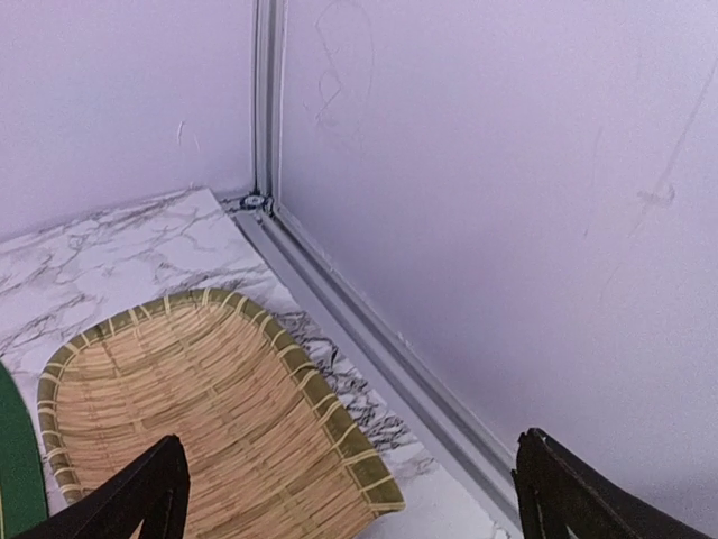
Query: Using depth, how far is the surface at (114, 92) from the surface at (498, 253)? (Unit: cm)
Result: 44.2
Query: 10 cm: is the surface at (498, 253) farther than that from the camera?
Result: yep
Query: Is the camera closer to the surface at (394, 54) than to the surface at (297, 384)?
Result: nope
Query: From this vantage point, how far off is the surface at (145, 44)? (Unit: cm)
Result: 35.6
Query: Estimate how far from the lens the surface at (114, 92) is. (Unit: cm)
Result: 36.8
Query: Find the distance between the surface at (347, 119) and the camera. (Unit: cm)
Result: 34.6
Query: distance the surface at (394, 54) and the surface at (347, 119)
(Unit: cm)
Result: 9.2
Query: Tell me how far into the scene the surface at (356, 222) sits, measured from the camera. (Unit: cm)
Result: 38.0
